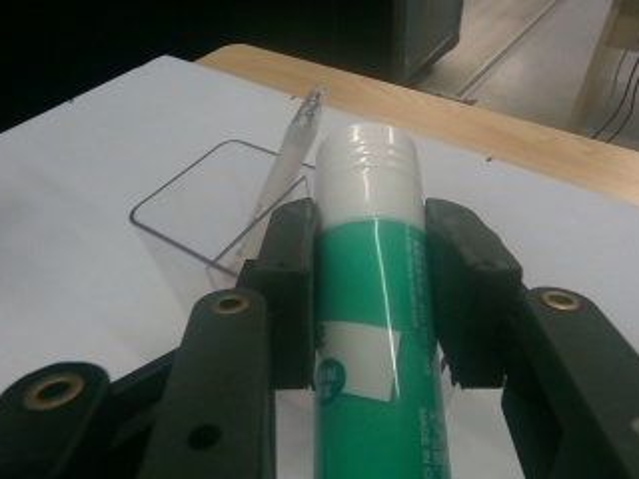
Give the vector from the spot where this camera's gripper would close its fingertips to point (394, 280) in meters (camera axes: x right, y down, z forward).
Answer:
(-0.001, 0.001, -0.038)

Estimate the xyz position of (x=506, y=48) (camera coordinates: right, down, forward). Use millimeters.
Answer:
(895, -914, 2030)

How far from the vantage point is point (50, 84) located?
933mm

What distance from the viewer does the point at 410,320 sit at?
0.071 m

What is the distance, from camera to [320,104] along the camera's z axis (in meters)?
0.164

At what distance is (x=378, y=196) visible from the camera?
0.271 ft

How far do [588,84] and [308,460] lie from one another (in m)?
1.547

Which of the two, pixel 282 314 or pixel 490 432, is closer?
pixel 282 314

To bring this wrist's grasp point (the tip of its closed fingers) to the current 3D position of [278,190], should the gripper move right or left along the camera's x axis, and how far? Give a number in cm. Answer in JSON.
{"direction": "left", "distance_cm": 3.1}

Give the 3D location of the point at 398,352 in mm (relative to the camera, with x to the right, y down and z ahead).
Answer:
(12, 18, 68)

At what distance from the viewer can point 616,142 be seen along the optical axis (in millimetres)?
1436

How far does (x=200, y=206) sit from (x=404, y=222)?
0.443 ft

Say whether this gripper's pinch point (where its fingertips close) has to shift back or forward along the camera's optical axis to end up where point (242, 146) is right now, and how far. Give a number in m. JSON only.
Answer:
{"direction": "forward", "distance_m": 0.086}

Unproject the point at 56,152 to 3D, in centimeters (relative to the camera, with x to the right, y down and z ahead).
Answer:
(-23.3, -7.7, 39.5)

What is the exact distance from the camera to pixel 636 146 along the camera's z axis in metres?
1.420

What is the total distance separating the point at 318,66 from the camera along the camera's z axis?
1.695ft

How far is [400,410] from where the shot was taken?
6.4cm

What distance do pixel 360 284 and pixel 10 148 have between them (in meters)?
0.451

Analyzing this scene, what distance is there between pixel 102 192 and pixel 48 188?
1.95 inches

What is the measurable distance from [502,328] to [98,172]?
1.218 ft

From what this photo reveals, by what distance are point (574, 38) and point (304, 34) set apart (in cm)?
150.1

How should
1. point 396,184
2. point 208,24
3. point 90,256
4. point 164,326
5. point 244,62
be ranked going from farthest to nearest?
point 208,24, point 244,62, point 90,256, point 164,326, point 396,184

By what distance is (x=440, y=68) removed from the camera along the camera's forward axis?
6.313 feet

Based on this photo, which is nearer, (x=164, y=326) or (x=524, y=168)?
(x=164, y=326)

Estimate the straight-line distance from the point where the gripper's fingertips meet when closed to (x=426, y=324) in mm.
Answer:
40

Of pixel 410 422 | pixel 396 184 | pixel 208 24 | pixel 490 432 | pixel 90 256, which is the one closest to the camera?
pixel 410 422
